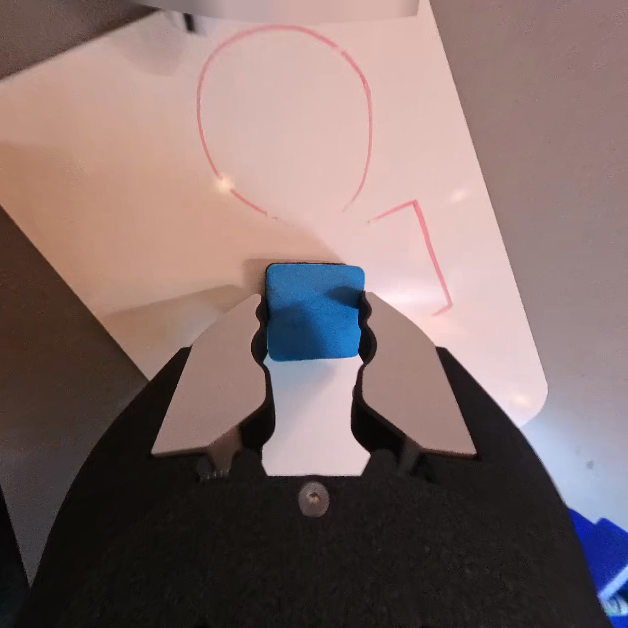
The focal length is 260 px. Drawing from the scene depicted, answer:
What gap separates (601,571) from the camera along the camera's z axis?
0.641ft

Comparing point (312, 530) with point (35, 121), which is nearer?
point (312, 530)

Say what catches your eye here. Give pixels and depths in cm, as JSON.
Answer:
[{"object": "red circle", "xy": [284, 119], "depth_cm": 13.5}, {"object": "matte grey-brown table", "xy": [560, 136], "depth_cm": 17.2}, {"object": "whiteboard", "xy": [102, 153], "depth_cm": 12.2}, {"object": "red angular bracket", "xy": [429, 251], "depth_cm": 16.6}, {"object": "blue eraser", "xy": [312, 311], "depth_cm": 13.3}]

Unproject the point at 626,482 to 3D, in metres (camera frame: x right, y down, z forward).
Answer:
(0.305, 0.165, 0.257)

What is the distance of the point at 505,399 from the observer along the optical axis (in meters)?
0.202

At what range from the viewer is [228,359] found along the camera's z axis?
0.285 feet

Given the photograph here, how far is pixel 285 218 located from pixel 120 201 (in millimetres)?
80

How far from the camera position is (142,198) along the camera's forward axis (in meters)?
0.128

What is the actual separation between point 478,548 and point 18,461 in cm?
20.7

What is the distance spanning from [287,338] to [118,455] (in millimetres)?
82

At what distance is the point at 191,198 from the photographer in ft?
0.435

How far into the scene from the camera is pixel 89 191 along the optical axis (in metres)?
0.123

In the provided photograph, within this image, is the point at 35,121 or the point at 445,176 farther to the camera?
the point at 445,176

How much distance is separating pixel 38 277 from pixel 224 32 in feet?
0.474

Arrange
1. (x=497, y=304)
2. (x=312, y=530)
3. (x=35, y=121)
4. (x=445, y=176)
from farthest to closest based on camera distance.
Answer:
(x=497, y=304) > (x=445, y=176) > (x=35, y=121) > (x=312, y=530)

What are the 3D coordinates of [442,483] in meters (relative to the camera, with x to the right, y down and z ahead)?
(0.027, 0.036, 0.055)

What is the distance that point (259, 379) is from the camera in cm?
7.9

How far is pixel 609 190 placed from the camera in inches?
7.43
